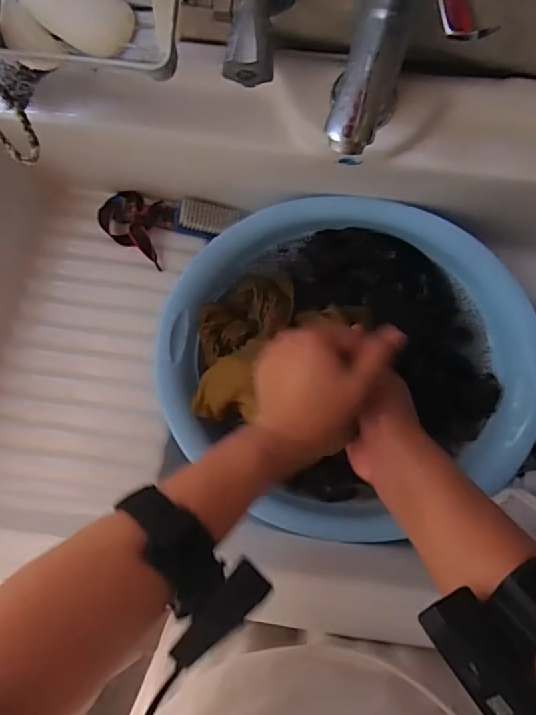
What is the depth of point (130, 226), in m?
0.584
